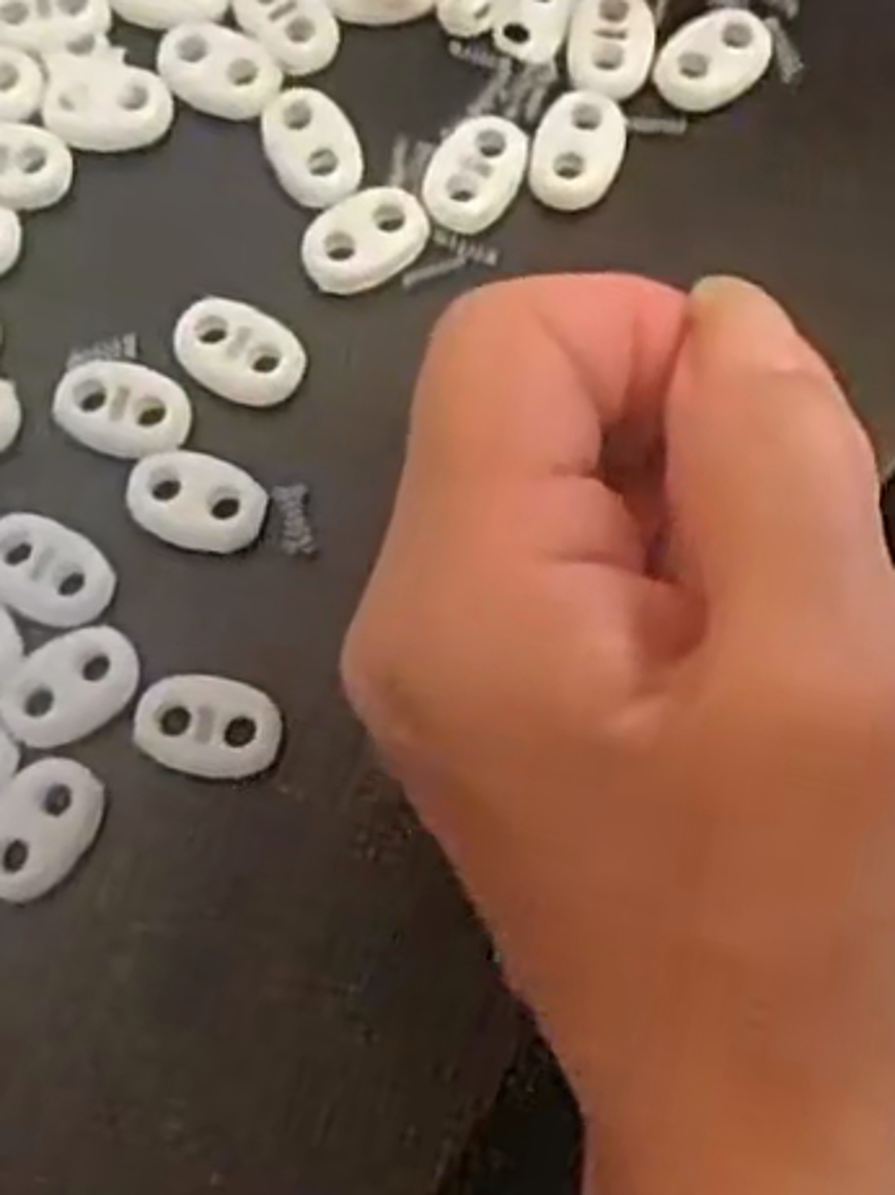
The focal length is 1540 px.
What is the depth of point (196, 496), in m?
0.247
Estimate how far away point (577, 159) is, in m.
0.267
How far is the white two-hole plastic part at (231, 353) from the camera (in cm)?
25.7
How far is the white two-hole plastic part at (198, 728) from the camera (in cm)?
23.9
